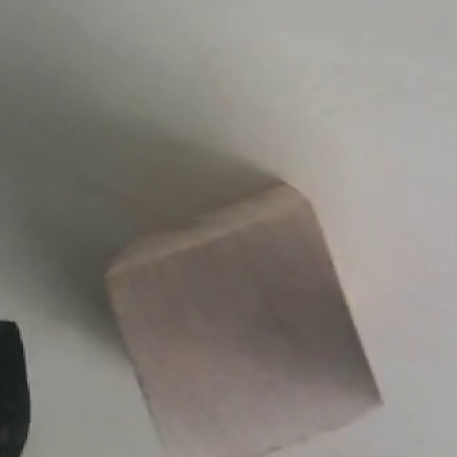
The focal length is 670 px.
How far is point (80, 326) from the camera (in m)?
0.156
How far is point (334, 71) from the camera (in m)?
0.153
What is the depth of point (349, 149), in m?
0.155
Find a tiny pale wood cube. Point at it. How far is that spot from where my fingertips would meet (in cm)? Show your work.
Where the fingertips would meet: pixel (260, 369), depth ~ 12.0 cm
Tiny pale wood cube: pixel (242, 335), depth ~ 11.6 cm
Ahead = object depth - fingertip depth = 11.6 - 12.0 = -0.4 cm
Right of the fingertips ~ -0.3 cm
Down from the fingertips ~ -0.7 cm
Straight-line distance = sqrt(ahead**2 + right**2 + down**2) = sqrt((-0.4)**2 + (-0.3)**2 + (-0.7)**2) = 0.9 cm
